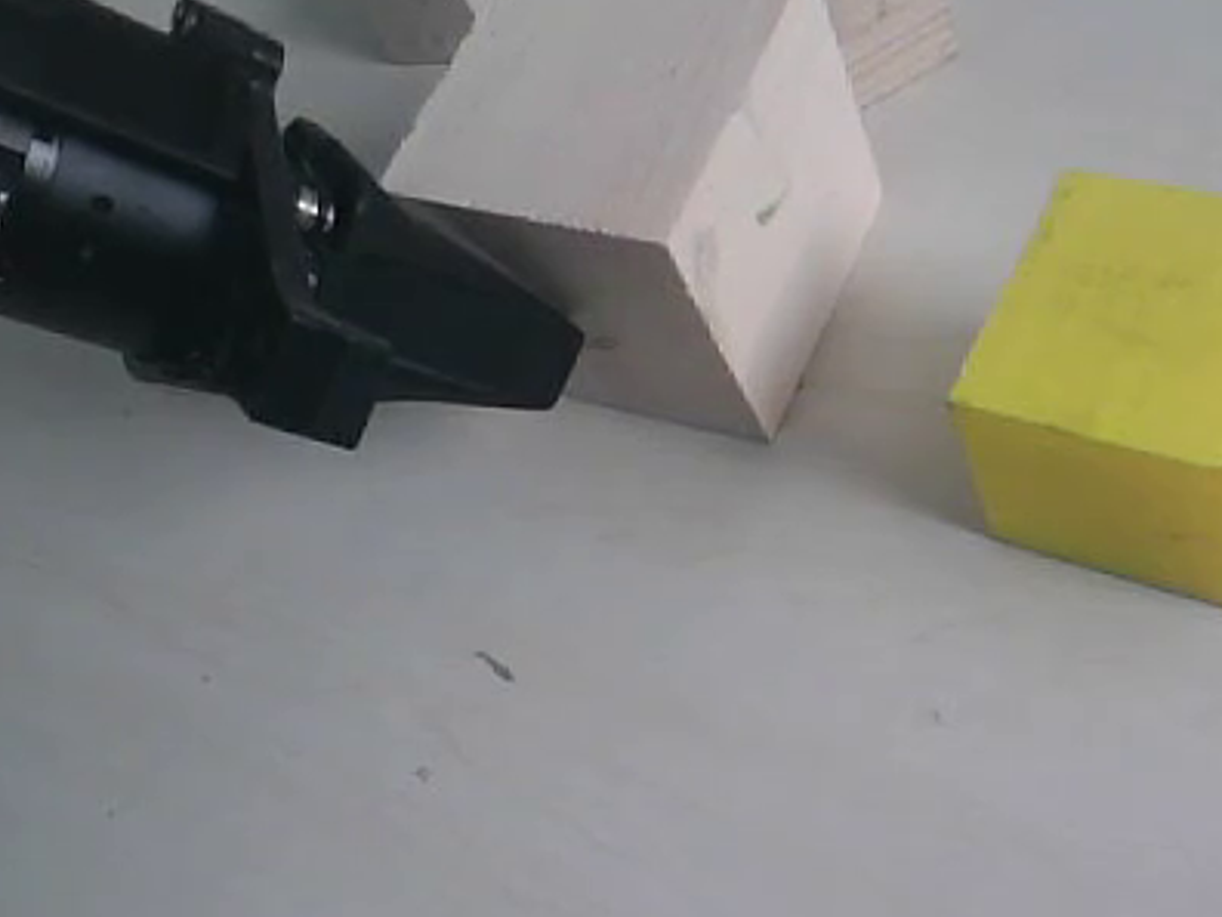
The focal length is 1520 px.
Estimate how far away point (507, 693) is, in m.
0.385
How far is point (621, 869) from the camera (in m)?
0.356
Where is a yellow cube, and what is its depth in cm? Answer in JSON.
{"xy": [1146, 384], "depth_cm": 29.7}
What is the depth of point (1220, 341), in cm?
29.5
